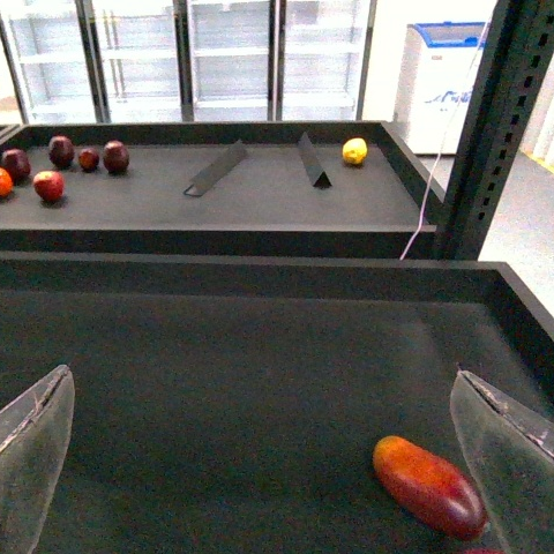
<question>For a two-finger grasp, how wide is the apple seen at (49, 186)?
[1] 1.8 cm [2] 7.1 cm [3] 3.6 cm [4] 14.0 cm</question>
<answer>[2]</answer>
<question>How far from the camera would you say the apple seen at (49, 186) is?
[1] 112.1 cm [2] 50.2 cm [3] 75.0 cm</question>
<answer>[1]</answer>
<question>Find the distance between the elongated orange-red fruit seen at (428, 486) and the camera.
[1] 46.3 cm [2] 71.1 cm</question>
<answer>[1]</answer>
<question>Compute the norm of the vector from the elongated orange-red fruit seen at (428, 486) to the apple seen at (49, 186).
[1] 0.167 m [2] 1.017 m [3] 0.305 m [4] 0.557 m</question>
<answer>[2]</answer>
